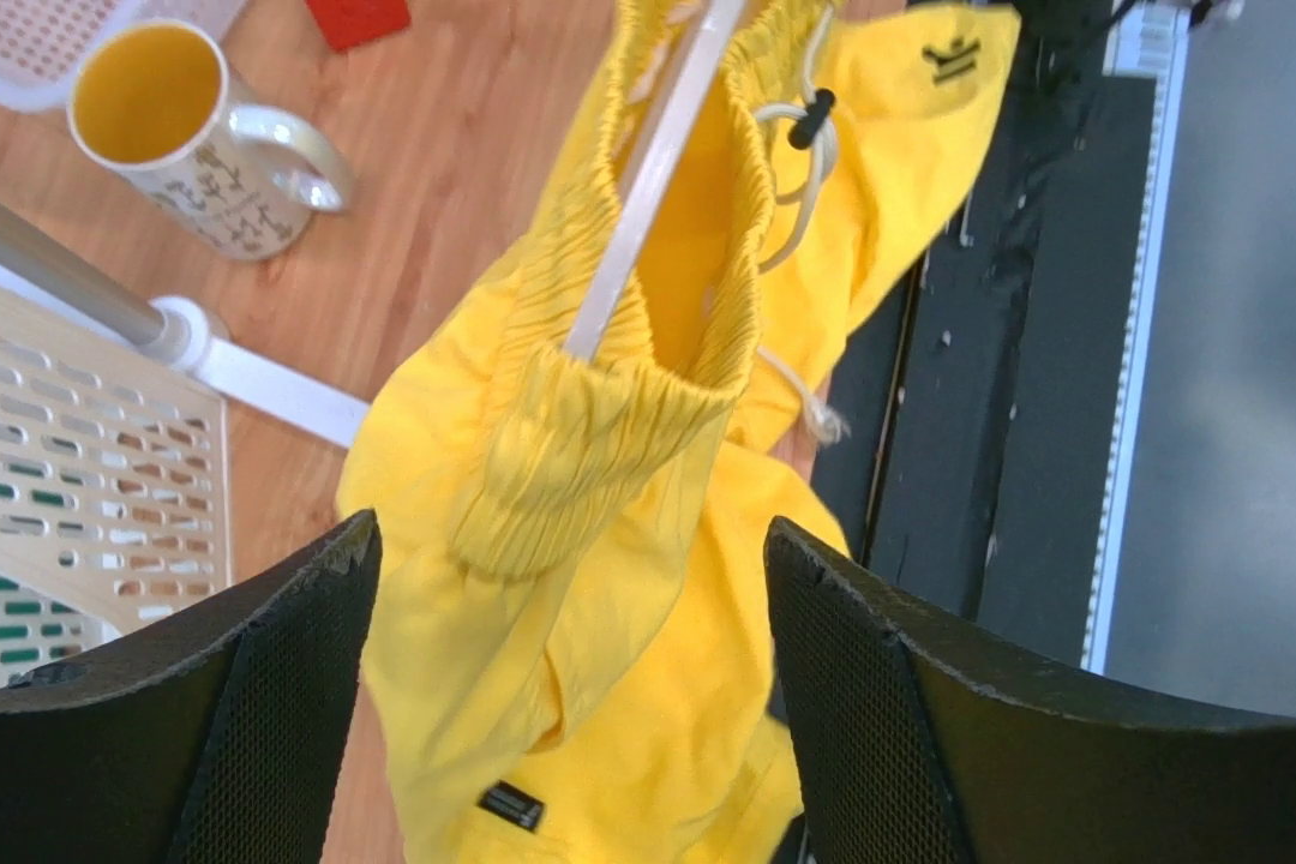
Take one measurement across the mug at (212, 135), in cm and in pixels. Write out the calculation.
Real span ≈ 7.9 cm
Edges: (155, 201), (251, 91)
Span in pixels = √((251 − 155)² + (201 − 91)²) = 146 px
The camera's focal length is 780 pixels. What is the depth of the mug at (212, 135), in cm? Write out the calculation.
Depth = focal length × real span / span in pixels = 780 × 7.9 / 146 = 42.2 cm
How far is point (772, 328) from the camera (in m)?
0.428
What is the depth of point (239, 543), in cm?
47.1
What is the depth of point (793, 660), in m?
0.130
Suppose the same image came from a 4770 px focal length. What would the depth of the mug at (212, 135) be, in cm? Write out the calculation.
Depth = focal length × real span / span in pixels = 4770 × 7.9 / 146 = 258.1 cm
